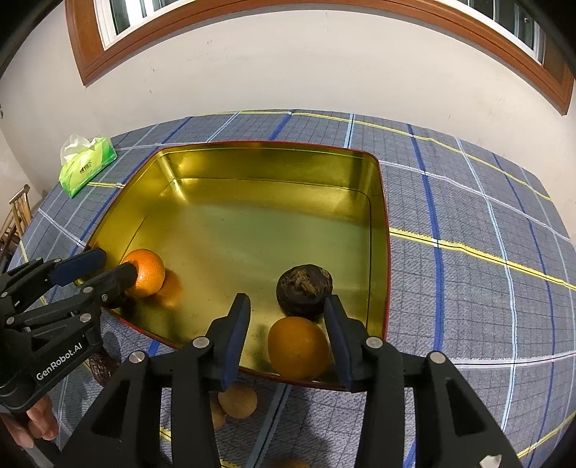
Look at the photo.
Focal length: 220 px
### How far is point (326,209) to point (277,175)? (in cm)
6.2

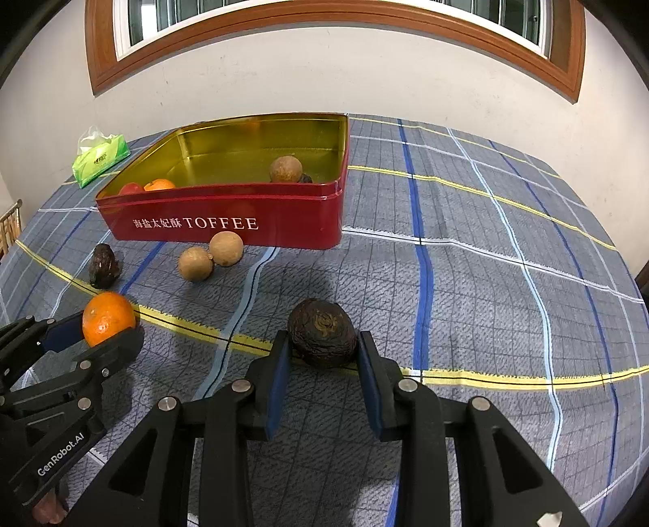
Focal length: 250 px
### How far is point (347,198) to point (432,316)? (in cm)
13.0

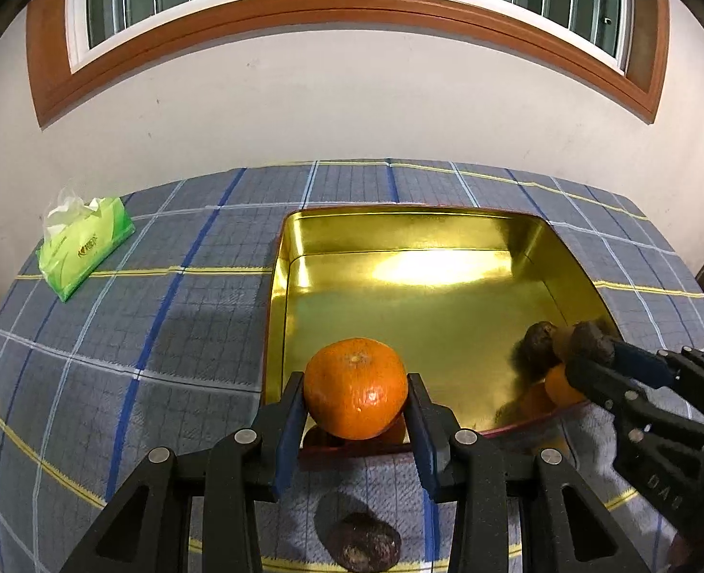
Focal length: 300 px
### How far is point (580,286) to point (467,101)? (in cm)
43.7

